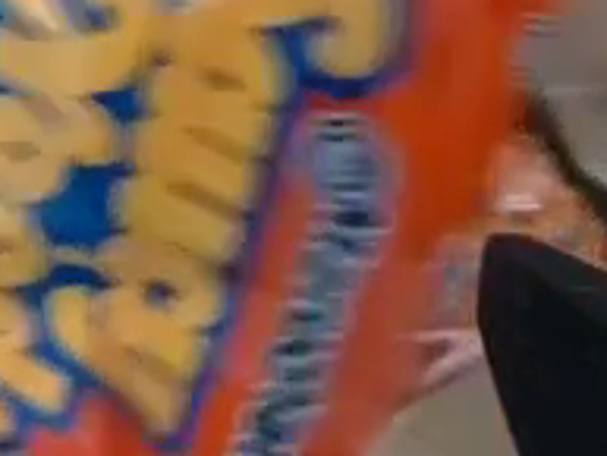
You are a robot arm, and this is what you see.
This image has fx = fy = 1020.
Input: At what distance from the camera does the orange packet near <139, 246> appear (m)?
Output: ~0.130 meters
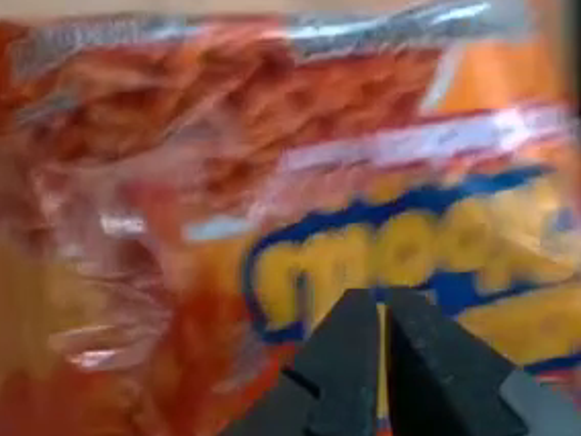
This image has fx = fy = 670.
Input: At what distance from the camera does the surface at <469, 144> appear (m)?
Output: ~0.137 meters
